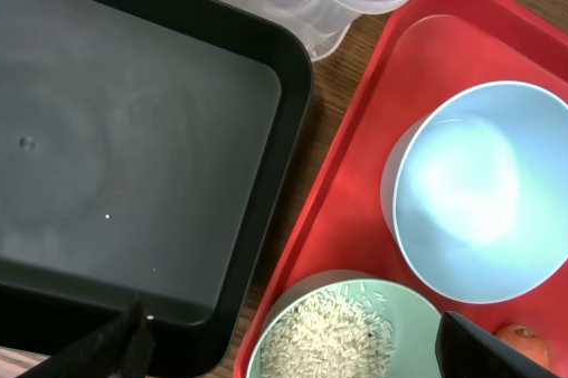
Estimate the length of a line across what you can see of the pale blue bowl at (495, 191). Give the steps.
Real size ≈ 12.1 cm
Edge pixels: (494, 83), (494, 302)
Apparent size = 302 - 83 = 219 px
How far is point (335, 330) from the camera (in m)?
0.235
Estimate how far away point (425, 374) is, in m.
0.230
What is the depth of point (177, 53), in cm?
20.2
